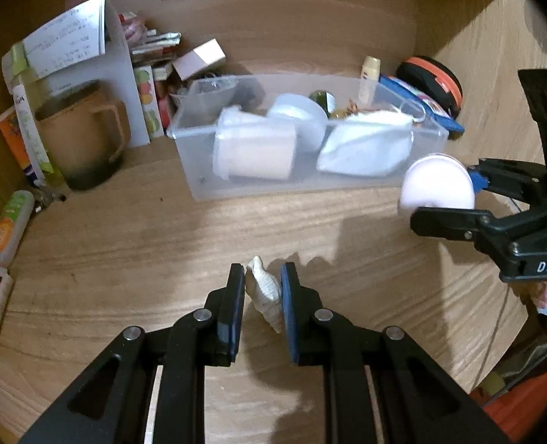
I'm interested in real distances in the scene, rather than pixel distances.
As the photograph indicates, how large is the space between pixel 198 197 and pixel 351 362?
18.3 centimetres

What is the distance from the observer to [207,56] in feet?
0.845

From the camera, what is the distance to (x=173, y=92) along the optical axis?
274 millimetres

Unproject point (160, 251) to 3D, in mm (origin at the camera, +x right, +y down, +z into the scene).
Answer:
(-88, 24, 168)

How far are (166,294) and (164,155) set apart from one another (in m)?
0.185

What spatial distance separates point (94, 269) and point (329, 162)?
0.725ft

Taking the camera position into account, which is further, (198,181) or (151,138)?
(151,138)

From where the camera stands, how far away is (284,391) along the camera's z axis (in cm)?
10.8

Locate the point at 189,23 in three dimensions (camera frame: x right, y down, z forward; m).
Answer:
(-0.133, -0.318, 0.256)

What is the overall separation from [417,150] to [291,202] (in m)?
0.137

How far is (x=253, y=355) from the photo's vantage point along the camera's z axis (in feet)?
0.402

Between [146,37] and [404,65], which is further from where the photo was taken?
[404,65]

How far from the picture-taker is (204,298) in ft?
0.478

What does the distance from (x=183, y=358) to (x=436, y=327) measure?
0.548ft

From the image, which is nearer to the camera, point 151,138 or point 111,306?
point 111,306

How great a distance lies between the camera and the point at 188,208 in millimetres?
201

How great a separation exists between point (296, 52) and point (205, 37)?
166mm

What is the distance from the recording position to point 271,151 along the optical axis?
177 millimetres

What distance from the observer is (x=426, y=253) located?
17.4cm

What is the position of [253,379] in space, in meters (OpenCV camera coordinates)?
(-0.010, 0.091, 0.112)

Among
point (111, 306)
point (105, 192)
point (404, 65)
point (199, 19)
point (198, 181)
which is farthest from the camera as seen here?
point (404, 65)

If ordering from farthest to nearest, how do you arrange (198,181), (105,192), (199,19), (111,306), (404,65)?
(404,65), (199,19), (105,192), (198,181), (111,306)

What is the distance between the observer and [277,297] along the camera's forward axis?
0.118 metres
